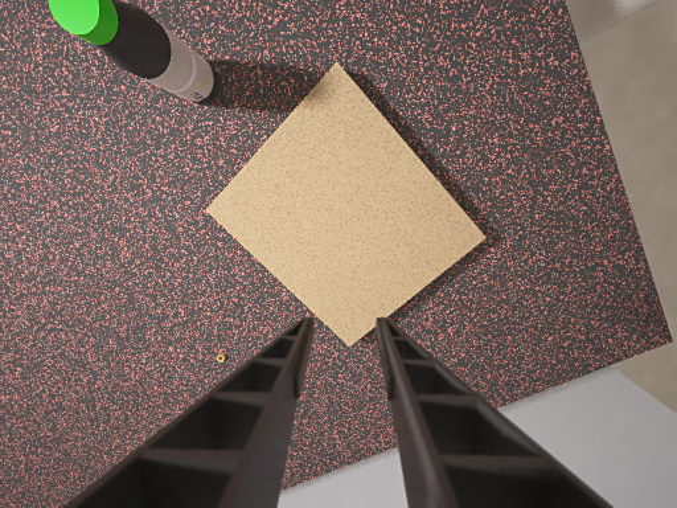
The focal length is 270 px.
Pixel [25, 438] — depth? Use mm. Roughly is fine. Answer in JSON.
=> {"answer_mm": 438}
depth of the bottle at [140, 46]
Use mm. Roughly is fine. Answer in JSON.
=> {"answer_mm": 188}
What's the depth to the box at [344, 211]? Use mm. Roughly is fine. Answer in JSON.
=> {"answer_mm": 291}
The bottle at [140, 46] to the box at [344, 211], how far? Use mm. Roughly is fine. Answer in JSON.
=> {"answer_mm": 200}
How far is pixel [418, 176] from me, looking through this camera? Use mm. Roughly is fine. Answer in JSON.
=> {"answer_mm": 278}
Let me check the distance from pixel [199, 319] to pixel [45, 56]. Use mm. Roughly is fine. Answer in JSON.
=> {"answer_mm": 328}
